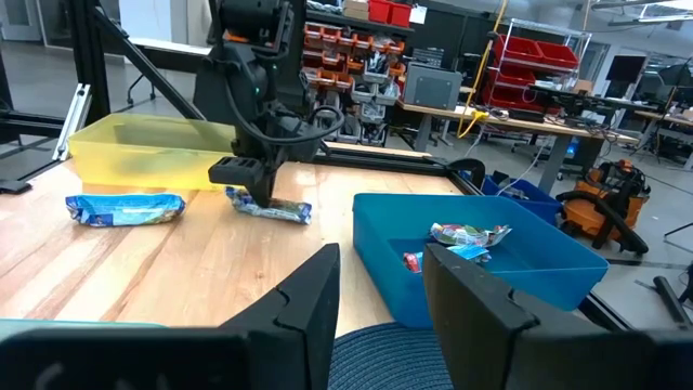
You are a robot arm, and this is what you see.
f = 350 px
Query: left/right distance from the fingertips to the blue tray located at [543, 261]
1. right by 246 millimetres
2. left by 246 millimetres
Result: 1
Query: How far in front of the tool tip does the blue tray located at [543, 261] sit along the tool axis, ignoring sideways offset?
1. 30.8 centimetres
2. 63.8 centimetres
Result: 1
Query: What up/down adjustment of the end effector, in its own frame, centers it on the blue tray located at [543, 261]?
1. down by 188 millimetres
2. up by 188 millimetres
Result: 1
